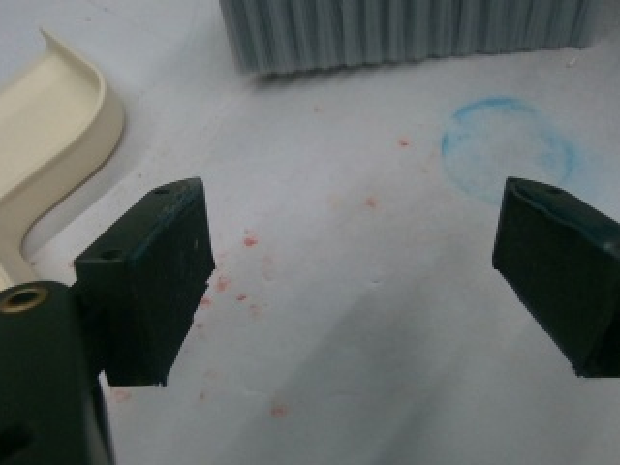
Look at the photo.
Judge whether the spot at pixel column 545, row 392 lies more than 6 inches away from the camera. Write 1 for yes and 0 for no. 0
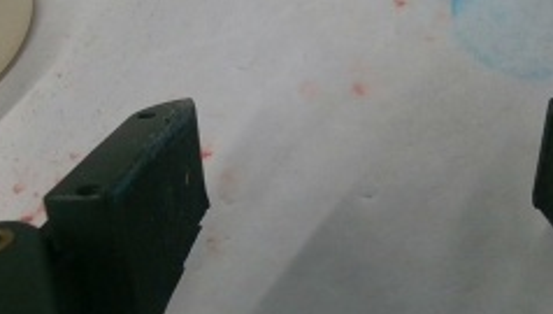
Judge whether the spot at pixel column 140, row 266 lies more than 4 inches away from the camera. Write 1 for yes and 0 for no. 0
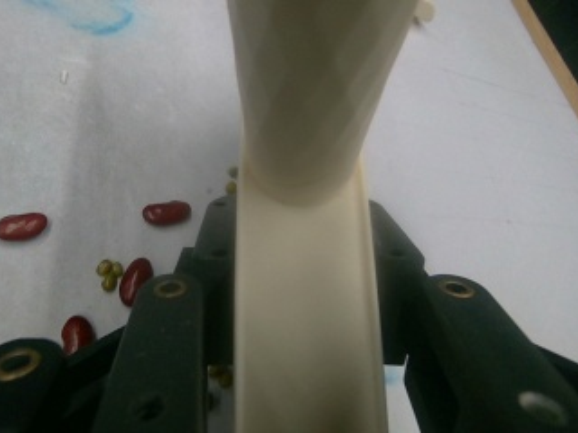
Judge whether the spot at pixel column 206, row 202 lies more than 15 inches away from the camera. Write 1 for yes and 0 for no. 0
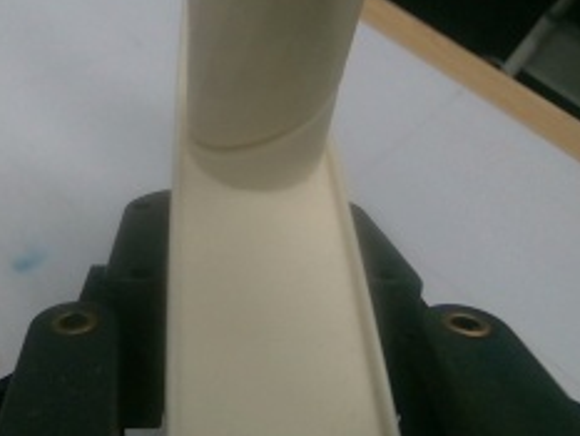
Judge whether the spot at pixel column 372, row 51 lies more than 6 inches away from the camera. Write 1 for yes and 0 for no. 1
